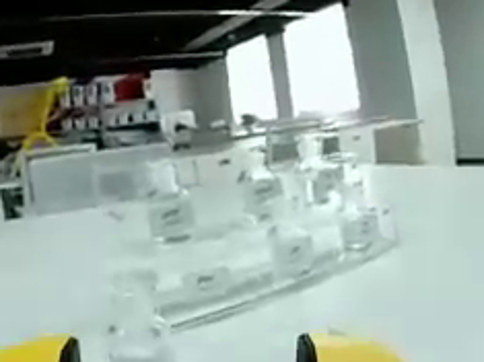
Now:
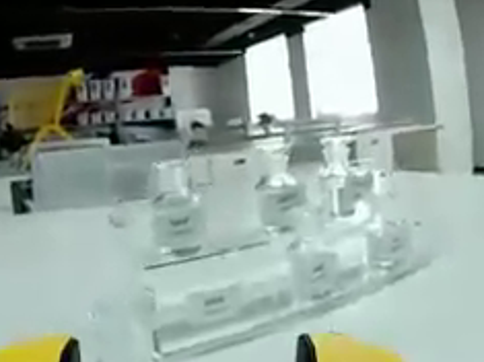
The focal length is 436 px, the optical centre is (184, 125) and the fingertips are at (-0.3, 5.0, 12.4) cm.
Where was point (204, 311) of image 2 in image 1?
[198, 288]
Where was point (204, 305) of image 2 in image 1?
[197, 283]
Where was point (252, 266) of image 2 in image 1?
[237, 251]
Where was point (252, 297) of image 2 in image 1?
[239, 279]
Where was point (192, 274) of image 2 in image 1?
[185, 258]
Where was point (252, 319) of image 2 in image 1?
[239, 296]
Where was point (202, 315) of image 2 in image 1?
[196, 292]
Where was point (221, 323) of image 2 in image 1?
[212, 300]
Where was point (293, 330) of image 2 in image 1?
[278, 309]
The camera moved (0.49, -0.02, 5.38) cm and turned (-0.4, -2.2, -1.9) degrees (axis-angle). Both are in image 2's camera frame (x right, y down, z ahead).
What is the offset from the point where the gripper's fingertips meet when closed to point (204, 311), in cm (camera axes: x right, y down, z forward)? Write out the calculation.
Same point in image 1: (198, 288)
Lens distortion: too large to triangulate
Depth ≈ 33.2 cm
Right of the camera ≈ 1.7 cm
Down from the camera ≈ 15.2 cm
Offset = (right, down, depth) - fingertips = (1.7, 15.2, 33.2) - (-0.3, 5.0, 12.4) = (2.0, 10.2, 20.8) cm
Is that point where the fingertips would close? no
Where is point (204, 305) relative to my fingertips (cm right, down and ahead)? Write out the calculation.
Same point in image 1: (197, 283)
Lens distortion: noticeable, but triangulation still works here
With the camera's turn undone = (197, 283) rotated by (0.4, 2.2, 1.9) degrees = (209, 280)
Disparity in y = 280 - 305 = -25 px
Pixels from centre = 280 - 125 = 155 px
Depth = (focal length × move down - pixels from centre × move ahead) / disparity = (436 × (-0.02) - 155 × 5.38) / (-25) = (-8.72 - 833.9) / (-25) = -842.62 / (-25) = 33.7 cm
Right of the camera ≈ 1.7 cm
Down from the camera ≈ 14.8 cm
Offset = (right, down, depth) - fingertips = (1.7, 14.8, 33.7) - (-0.3, 5.0, 12.4) = (2.0, 9.8, 21.3) cm
Is that point where the fingertips would close? no
